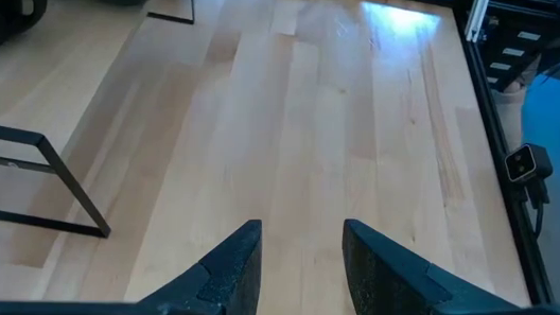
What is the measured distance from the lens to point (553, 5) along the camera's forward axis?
763 millimetres

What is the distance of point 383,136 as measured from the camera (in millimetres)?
526

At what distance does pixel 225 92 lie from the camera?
20.82 inches

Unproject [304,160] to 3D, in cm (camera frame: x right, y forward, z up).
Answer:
(3.4, 48.0, -0.5)

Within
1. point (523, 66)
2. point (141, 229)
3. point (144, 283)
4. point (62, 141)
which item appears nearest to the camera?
point (62, 141)

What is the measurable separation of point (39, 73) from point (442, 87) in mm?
589

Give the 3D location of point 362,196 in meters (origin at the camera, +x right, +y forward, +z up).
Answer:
(0.110, 0.461, -0.053)

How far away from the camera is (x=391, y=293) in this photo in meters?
0.071

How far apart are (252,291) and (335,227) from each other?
0.360 m

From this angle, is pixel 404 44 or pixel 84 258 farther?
pixel 404 44

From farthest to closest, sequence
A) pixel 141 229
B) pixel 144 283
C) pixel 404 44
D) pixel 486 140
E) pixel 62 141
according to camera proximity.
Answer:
pixel 404 44
pixel 486 140
pixel 141 229
pixel 144 283
pixel 62 141

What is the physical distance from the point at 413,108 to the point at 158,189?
414 millimetres

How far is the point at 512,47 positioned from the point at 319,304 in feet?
2.499

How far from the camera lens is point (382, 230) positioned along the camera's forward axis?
0.436 m

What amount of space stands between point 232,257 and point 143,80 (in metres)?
0.505

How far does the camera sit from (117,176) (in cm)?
42.4

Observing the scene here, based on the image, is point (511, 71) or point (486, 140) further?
point (511, 71)

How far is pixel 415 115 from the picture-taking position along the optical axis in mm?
561

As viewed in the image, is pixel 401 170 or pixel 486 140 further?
pixel 486 140

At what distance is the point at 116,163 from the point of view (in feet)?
1.421

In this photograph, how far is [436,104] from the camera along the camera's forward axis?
22.98 inches

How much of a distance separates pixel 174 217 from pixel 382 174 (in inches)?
11.26

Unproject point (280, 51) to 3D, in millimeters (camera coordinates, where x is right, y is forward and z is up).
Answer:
(1, 601, 183)
